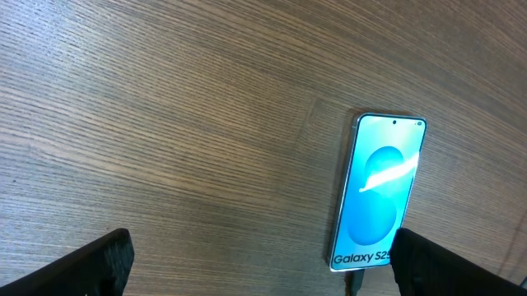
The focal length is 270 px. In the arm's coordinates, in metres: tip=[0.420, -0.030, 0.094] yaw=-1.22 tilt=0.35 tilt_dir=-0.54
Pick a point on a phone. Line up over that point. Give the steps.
Phone: at (384, 151)
Spot straight below the gripper: (222, 161)
Gap right in the picture ~ 0.135 m
Gap up in the picture ~ 0.000 m
Picture right, in the arm's axes = (cos(yaw), sin(yaw)) = (cos(-1.22), sin(-1.22)) = (0.344, -0.939)
Picture up, in the arm's axes = (-sin(yaw), cos(yaw)) = (0.939, 0.344)
Move = gap right * picture right + gap up * picture up = 0.135 * (0.344, -0.939) + 0.000 * (0.939, 0.344) = (0.046, -0.127) m
Target = tip + move = (0.420, -0.030) + (0.046, -0.127) = (0.466, -0.157) m
Length of the move = sqrt(0.046**2 + (-0.127)**2) = 0.135 m
Lined up before the move (within 0.02 m)? 0.135 >= 0.02, so no
